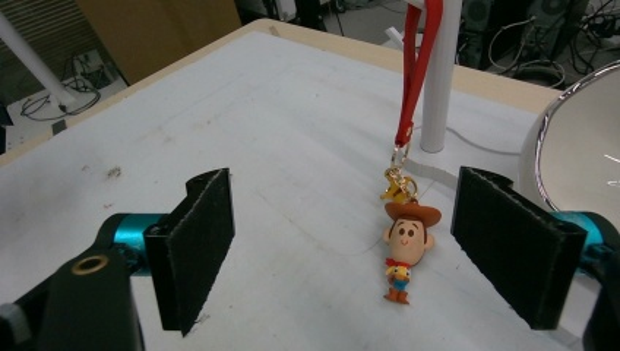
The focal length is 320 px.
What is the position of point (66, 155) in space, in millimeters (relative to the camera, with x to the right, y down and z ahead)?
(-328, -26, 425)

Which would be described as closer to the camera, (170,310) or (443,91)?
(170,310)

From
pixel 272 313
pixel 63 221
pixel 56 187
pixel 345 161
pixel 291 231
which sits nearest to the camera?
pixel 272 313

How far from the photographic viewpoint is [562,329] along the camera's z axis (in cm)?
17.7

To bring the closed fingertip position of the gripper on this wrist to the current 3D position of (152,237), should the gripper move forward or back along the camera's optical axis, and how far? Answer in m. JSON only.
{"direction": "back", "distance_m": 0.048}

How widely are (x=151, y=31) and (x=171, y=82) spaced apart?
54.91 inches

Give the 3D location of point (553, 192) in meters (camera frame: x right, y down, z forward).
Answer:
(0.160, 0.011, 0.207)

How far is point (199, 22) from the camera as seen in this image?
5.559 feet

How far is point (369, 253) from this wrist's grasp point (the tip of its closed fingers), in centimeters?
14.1

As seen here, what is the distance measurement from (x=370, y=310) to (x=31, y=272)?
0.310 metres

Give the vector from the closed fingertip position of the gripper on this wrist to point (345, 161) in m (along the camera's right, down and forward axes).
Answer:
(0.026, -0.020, 0.199)

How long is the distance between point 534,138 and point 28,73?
2759 mm

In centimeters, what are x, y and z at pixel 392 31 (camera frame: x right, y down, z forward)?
(6.5, -11.2, 24.7)

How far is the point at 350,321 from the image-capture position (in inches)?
8.19

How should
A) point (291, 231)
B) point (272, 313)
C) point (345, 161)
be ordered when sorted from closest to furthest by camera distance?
point (272, 313), point (291, 231), point (345, 161)

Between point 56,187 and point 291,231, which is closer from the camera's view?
point 291,231

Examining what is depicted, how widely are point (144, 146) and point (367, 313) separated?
340 mm

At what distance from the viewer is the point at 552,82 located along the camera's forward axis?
4.157ft

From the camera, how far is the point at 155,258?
6.5cm

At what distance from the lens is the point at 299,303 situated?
22.3 cm

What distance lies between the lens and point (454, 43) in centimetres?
21.5

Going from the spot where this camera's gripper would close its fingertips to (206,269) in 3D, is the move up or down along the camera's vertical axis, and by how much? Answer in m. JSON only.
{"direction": "down", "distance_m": 0.018}

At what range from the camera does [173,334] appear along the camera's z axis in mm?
225

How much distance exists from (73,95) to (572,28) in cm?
255.4

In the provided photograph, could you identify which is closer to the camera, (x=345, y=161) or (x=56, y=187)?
(x=345, y=161)

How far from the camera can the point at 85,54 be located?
199.1 centimetres

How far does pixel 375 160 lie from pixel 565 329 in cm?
18.2
